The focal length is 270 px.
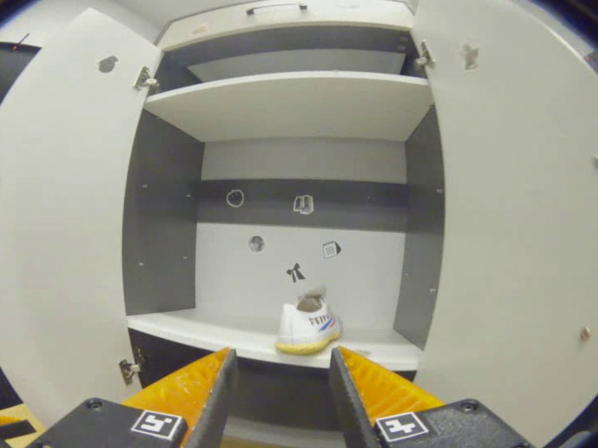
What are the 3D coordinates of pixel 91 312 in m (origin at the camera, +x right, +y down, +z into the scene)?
(-0.306, 0.139, 0.281)

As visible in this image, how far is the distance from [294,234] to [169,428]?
546 mm

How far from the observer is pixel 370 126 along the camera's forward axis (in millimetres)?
507

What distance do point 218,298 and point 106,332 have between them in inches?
12.92

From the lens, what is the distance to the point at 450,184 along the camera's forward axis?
29.0 centimetres

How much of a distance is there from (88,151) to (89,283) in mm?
221

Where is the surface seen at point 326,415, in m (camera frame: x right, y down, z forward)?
(0.060, 0.409, 0.378)

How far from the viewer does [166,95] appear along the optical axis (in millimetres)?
375

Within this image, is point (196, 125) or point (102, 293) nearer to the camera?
point (102, 293)

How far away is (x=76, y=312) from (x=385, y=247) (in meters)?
0.59

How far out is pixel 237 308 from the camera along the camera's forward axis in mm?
601

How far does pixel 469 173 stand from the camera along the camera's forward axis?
0.801 ft

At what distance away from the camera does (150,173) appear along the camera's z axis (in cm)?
44.6

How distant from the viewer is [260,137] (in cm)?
62.3

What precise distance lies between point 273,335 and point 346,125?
485 millimetres

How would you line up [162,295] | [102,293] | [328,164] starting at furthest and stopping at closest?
[328,164] > [162,295] > [102,293]

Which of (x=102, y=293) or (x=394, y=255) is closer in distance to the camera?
(x=102, y=293)

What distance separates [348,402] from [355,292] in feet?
1.62

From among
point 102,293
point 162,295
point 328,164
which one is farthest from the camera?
point 328,164

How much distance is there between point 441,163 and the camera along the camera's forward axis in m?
0.34

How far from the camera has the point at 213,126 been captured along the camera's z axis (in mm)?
541

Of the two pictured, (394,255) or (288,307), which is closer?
(288,307)

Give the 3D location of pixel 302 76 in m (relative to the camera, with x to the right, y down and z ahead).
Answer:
(0.009, -0.255, 0.345)
